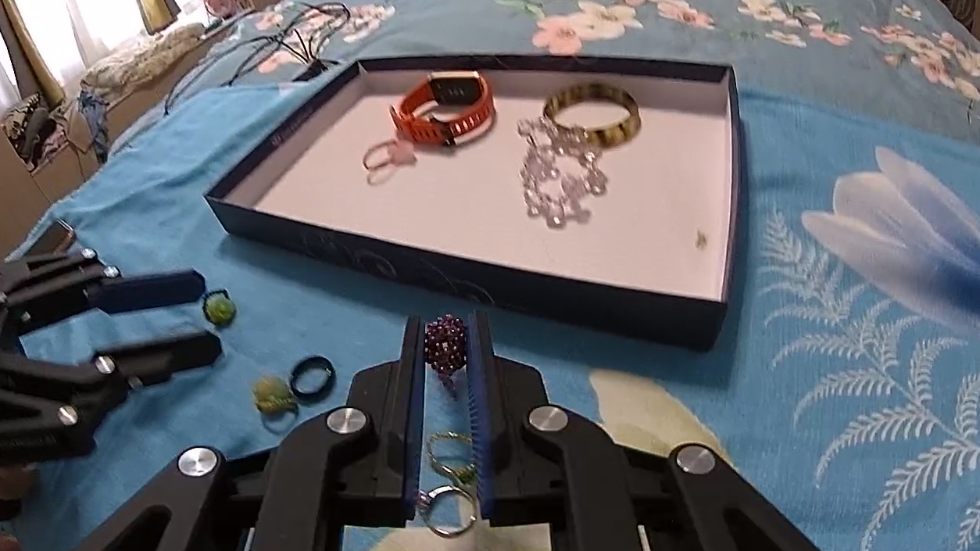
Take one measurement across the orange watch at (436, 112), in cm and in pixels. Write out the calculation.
True size ≈ 7.1 cm
Opposite edges: (400, 136), (486, 81)
Size in pixels = sqrt((486 - 400)^2 + (136 - 81)^2) = 102 px
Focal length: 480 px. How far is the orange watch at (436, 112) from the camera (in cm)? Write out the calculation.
Distance = focal length * true size / size in pixels = 480 * 7.1 / 102 = 33.4 cm
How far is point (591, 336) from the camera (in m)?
0.183
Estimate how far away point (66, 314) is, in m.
0.178
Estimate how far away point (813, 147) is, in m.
0.218
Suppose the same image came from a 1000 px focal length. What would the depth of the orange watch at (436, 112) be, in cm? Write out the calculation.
Distance = focal length * true size / size in pixels = 1000 * 7.1 / 102 = 69.6 cm
